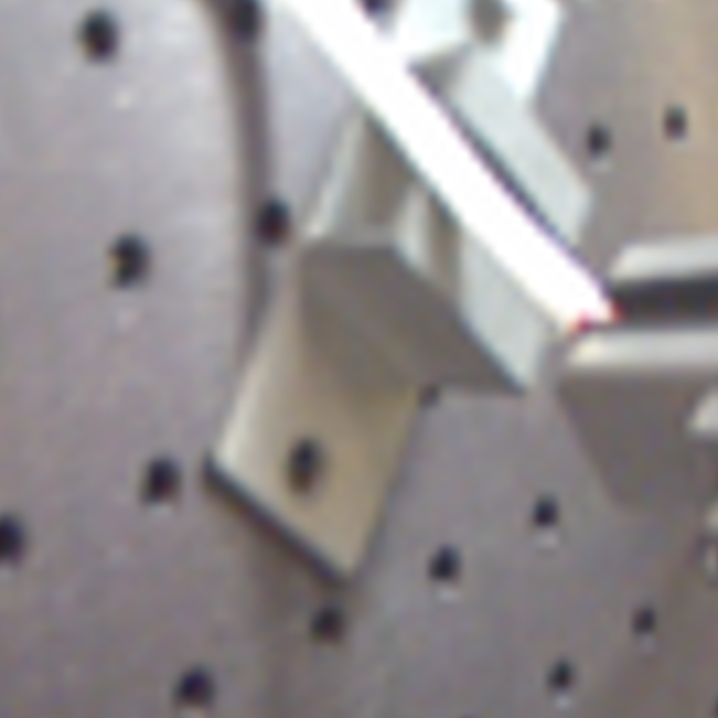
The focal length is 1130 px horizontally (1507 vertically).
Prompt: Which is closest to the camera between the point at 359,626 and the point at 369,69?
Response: The point at 369,69.

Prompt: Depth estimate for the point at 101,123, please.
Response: 156 millimetres.

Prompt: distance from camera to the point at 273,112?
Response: 172 millimetres.

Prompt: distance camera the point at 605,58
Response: 215 millimetres.

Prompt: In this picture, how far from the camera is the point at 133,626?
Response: 160 millimetres.

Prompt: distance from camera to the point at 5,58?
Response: 147 millimetres.

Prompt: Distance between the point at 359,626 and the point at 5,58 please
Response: 88 millimetres.

